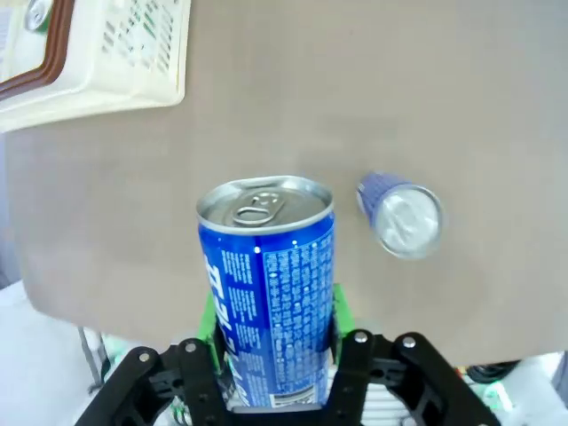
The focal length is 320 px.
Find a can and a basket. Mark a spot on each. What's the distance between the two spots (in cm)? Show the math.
Can: pixel (264, 226), depth ≈ 11.1 cm
Basket: pixel (107, 55), depth ≈ 19.9 cm
Offset in the image plane ≈ 18.5 cm
Depth offset = 19.9 - 11.1 = 8.8 cm
Total distance = sqrt(offset in the image plane^2 + depth offset^2) = sqrt(18.5^2 + 8.8^2) = 20.5 cm
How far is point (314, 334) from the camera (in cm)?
13.1
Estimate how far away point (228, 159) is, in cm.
35.6
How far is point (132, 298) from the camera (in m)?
0.419
